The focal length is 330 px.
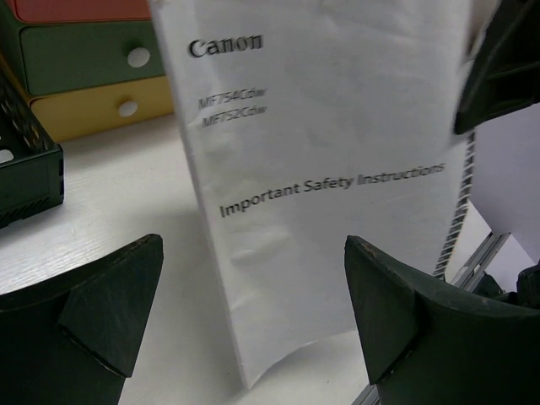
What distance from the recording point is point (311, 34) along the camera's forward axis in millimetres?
137

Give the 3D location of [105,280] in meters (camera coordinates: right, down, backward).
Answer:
(-0.047, 0.022, -0.097)

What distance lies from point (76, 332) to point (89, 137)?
13.49 inches

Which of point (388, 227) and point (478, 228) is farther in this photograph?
point (478, 228)

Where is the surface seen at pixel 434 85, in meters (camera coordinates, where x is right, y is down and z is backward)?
(0.083, -0.059, -0.160)

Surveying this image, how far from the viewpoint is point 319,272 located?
22.2 cm

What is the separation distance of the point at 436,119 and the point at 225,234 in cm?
12.7

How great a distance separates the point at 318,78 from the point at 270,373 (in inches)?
12.15

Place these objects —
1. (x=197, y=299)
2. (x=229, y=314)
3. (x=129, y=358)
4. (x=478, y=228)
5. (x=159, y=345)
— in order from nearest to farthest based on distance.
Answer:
(x=129, y=358)
(x=229, y=314)
(x=159, y=345)
(x=197, y=299)
(x=478, y=228)

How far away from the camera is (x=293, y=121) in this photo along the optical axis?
158 mm

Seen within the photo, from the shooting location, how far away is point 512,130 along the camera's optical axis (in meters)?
0.666

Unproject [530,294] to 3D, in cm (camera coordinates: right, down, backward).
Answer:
(37.0, 12.3, -45.4)

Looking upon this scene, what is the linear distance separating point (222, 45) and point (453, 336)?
0.127 m

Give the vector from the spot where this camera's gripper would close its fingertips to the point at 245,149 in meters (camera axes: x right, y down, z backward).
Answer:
(-0.004, -0.044, -0.012)

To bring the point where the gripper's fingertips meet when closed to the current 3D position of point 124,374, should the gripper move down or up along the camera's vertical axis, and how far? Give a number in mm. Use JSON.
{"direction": "down", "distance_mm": 40}

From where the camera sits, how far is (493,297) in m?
0.555

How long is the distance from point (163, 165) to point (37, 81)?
15.7cm

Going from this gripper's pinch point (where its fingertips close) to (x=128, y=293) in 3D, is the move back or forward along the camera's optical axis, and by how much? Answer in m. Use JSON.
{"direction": "back", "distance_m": 0.036}

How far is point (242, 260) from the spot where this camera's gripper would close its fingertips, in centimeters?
4.9

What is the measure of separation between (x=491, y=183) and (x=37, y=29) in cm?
82.7

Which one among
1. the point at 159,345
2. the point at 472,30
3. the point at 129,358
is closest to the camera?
the point at 129,358

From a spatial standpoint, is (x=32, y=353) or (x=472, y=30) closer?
(x=32, y=353)

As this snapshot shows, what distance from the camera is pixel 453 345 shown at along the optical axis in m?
0.062

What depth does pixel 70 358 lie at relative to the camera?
0.265 feet

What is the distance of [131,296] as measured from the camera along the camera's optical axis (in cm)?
11.6

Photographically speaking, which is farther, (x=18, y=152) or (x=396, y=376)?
(x=18, y=152)

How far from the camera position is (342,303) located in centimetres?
24.7
